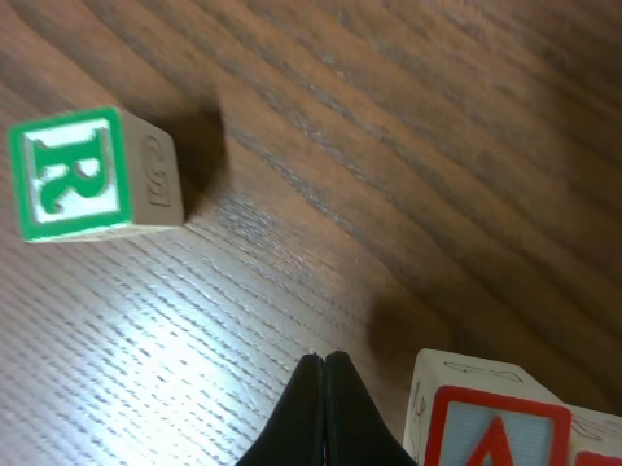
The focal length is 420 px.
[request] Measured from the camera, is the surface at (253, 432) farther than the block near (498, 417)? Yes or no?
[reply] yes
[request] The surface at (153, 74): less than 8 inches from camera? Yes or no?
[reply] yes
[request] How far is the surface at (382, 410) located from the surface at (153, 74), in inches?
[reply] 4.9 inches
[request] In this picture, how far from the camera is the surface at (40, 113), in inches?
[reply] 5.4 inches
